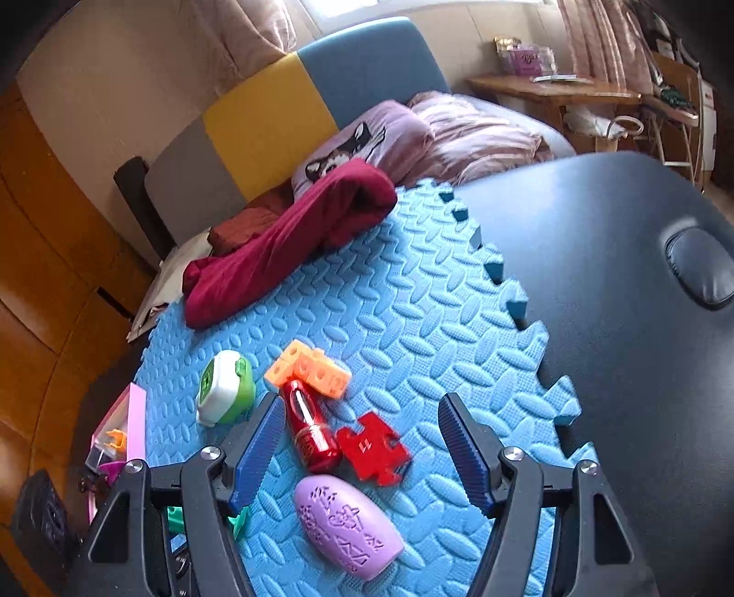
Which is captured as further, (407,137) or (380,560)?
(407,137)

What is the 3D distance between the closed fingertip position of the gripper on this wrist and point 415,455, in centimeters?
6.0

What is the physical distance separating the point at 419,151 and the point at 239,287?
0.366m

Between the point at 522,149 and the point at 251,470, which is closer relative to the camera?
the point at 251,470

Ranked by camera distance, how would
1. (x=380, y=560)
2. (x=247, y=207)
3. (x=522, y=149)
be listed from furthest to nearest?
(x=247, y=207) > (x=522, y=149) > (x=380, y=560)

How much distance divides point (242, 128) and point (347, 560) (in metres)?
0.985

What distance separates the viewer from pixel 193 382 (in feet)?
0.931

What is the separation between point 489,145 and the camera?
1.144 feet

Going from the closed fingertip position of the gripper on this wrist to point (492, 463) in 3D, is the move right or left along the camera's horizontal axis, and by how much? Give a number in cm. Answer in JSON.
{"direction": "right", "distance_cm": 3.8}

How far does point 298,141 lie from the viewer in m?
0.711

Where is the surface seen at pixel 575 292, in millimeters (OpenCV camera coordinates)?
(167, -22, 172)

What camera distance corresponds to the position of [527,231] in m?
0.230

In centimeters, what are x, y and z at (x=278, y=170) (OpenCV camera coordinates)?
(-25.9, -47.0, 76.7)

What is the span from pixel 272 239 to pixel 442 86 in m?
0.766

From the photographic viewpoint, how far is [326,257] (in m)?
0.316

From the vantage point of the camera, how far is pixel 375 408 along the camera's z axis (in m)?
0.184

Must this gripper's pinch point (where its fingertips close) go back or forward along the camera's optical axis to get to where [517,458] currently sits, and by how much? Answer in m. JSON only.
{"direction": "back", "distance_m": 0.061}

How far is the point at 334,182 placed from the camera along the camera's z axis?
252 mm

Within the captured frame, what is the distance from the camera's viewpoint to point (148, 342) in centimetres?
47.6

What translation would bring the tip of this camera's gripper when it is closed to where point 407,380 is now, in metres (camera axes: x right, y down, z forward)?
(0.030, 0.004, 0.058)

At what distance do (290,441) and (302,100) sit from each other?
2.837ft

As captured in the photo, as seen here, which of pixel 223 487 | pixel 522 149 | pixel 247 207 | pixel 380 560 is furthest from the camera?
pixel 247 207

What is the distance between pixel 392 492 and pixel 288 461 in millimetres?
81

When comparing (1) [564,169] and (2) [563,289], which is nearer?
(2) [563,289]

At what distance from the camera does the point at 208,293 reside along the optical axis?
321 millimetres

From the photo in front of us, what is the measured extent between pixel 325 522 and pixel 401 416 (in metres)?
0.083

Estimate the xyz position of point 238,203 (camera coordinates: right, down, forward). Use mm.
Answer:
(-414, -395, 831)
